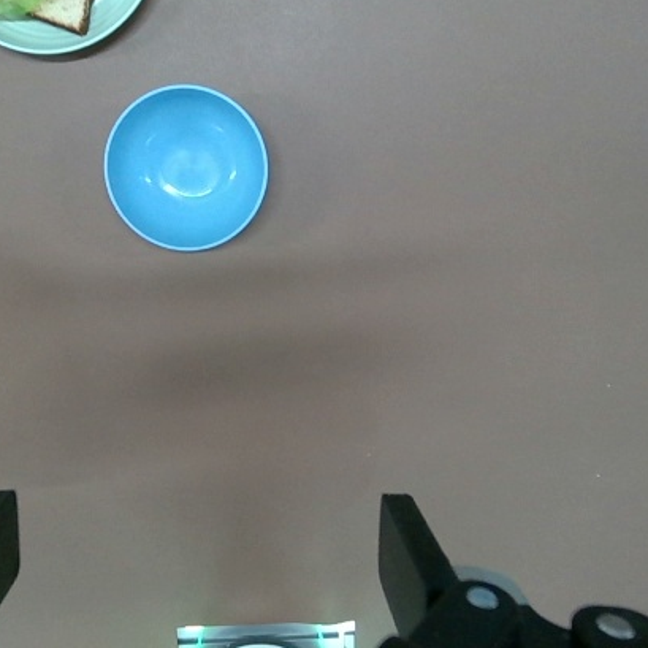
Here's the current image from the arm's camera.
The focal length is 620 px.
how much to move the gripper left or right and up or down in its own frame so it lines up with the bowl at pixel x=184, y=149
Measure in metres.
Go 0.039 m left and 0.138 m up.

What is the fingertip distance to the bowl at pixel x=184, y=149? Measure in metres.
My estimate: 0.408 m.

